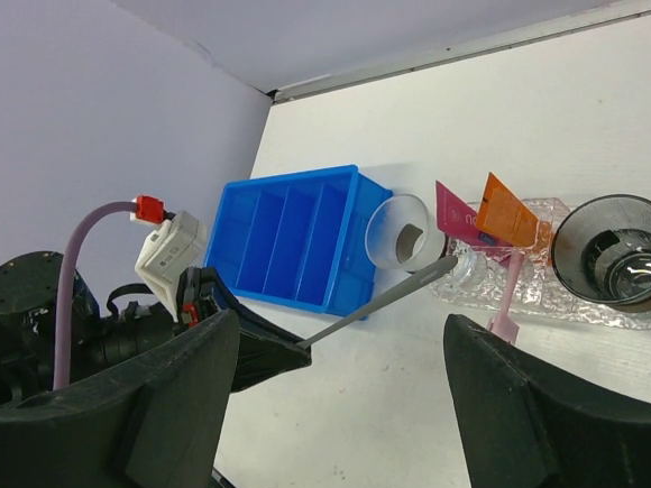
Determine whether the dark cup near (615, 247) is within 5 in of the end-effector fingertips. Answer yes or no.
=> no
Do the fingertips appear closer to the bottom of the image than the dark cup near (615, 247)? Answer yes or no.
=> yes
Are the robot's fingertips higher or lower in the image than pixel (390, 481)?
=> higher
